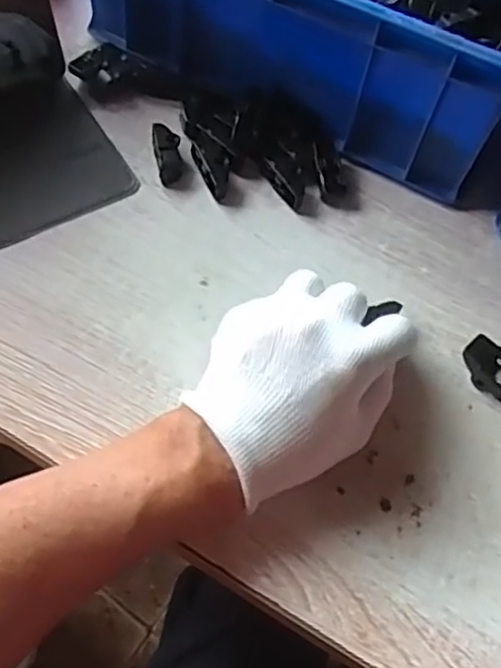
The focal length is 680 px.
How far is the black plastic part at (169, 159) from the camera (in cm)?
49.2
